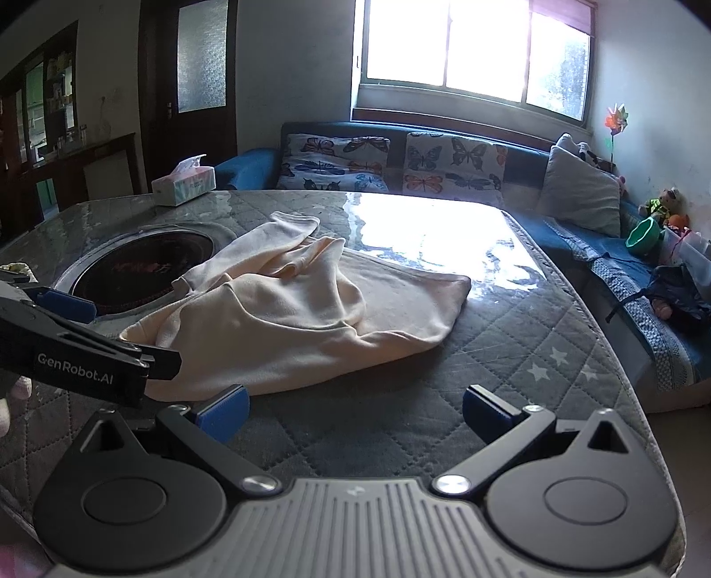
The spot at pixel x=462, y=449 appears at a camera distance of 20.1 centimeters.
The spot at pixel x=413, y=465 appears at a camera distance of 19.2 centimeters.
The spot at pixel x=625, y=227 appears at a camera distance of 154.4 centimeters.
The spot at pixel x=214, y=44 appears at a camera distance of 179.1 centimeters.
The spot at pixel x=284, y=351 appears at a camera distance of 23.5 centimeters.
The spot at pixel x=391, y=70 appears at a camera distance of 218.1 centimeters.
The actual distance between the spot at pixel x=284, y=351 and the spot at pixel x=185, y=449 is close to 16.8 centimeters.
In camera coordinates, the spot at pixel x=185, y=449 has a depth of 6.7 centimeters.
